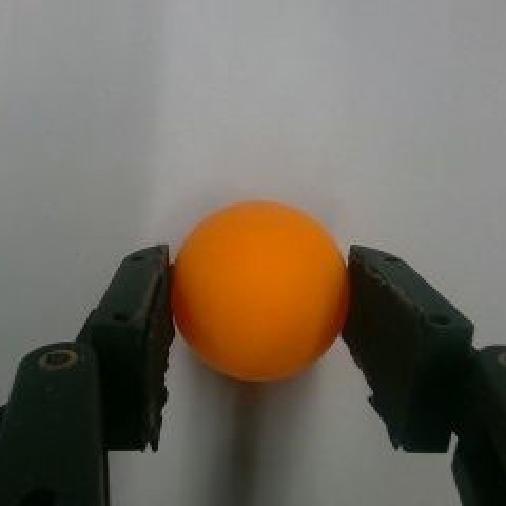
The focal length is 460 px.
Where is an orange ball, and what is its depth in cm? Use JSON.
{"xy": [260, 281], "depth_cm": 7.8}
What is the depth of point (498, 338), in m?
0.13
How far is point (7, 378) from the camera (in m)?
0.13
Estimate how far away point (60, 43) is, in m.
0.13
